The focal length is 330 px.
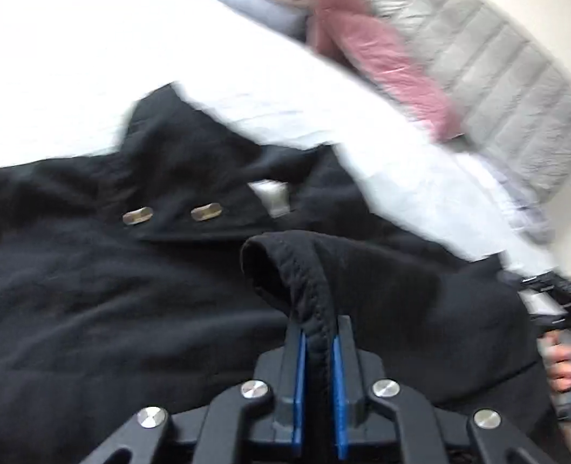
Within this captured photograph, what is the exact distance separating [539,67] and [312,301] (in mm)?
1651

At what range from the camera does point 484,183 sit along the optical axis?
89.7cm

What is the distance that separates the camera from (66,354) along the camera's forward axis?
0.121m

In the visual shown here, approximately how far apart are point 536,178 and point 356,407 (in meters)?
1.601

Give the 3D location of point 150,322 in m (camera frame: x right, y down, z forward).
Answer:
(-0.069, 0.045, 0.155)

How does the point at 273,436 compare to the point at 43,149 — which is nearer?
the point at 273,436

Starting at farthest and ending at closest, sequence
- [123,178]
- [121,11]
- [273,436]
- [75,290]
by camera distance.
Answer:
[121,11]
[123,178]
[75,290]
[273,436]

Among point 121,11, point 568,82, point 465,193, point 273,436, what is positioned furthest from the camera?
point 568,82

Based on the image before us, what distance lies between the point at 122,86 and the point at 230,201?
0.283m

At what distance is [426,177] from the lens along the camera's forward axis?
2.236 ft

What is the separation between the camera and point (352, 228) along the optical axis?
285 mm

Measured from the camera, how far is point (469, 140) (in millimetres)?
1271

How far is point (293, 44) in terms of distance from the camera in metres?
1.026

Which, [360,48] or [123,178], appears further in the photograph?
[360,48]

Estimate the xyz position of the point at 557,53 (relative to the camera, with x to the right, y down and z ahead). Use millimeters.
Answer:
(1228, -869, 982)

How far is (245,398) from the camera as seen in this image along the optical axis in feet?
0.233

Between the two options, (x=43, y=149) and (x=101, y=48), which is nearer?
(x=43, y=149)

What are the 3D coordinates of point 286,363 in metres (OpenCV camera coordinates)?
(0.000, 0.036, 0.086)

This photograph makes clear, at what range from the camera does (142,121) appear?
227 mm

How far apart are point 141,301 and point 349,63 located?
1198 millimetres

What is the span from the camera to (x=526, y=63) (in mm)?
1060

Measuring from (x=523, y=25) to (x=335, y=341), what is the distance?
5.666 feet

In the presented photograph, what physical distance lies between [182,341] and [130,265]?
5.4 centimetres
